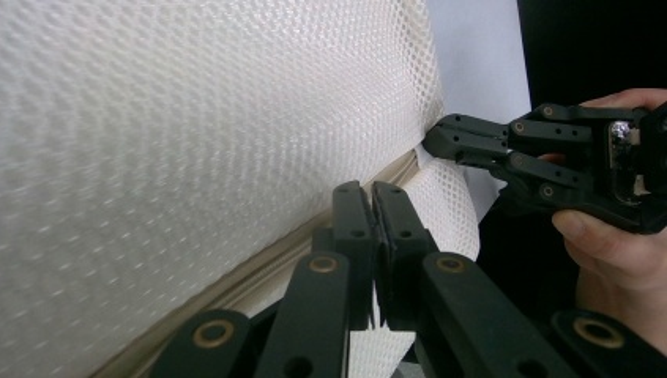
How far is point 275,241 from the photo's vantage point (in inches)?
3.90

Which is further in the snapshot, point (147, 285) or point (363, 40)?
point (363, 40)

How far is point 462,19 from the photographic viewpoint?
239 mm

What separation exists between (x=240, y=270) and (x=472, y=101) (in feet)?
0.740

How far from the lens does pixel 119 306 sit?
0.085 m

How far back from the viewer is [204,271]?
85 millimetres

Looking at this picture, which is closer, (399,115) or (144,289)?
(144,289)

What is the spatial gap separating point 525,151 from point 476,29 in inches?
4.52

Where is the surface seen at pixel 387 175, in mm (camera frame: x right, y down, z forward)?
(26, -7, 167)

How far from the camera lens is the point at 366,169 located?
152mm

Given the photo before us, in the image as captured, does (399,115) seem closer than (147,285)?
No

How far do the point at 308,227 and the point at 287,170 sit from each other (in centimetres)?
2.2

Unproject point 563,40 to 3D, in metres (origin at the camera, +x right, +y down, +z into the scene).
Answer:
(0.256, -0.166, 0.379)

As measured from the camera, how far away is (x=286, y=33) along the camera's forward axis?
12.4 centimetres

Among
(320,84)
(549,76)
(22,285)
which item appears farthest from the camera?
(549,76)

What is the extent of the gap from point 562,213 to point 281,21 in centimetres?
17.2

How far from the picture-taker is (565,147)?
19.0 centimetres

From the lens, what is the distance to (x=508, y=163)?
179mm

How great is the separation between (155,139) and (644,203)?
218 millimetres

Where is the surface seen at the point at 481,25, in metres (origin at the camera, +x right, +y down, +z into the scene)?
(0.115, -0.127, 0.265)

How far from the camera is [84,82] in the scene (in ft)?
0.263

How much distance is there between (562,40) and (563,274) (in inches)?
10.14

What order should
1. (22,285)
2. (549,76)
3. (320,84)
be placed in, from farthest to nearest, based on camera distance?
(549,76) → (320,84) → (22,285)
